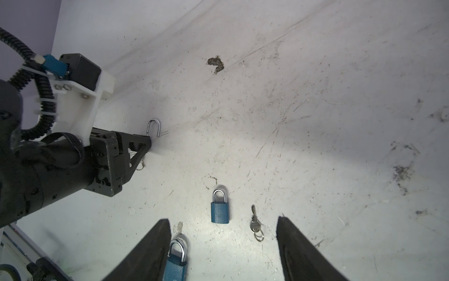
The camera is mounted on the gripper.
What is the separation between the fingertips and the small blue padlock at x=219, y=207? No need to be exact.
approximately 0.13 meters

